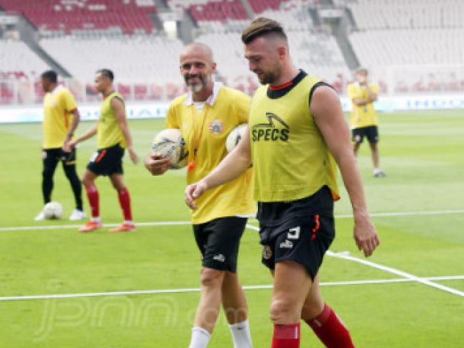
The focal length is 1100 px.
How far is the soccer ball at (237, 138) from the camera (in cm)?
778.5
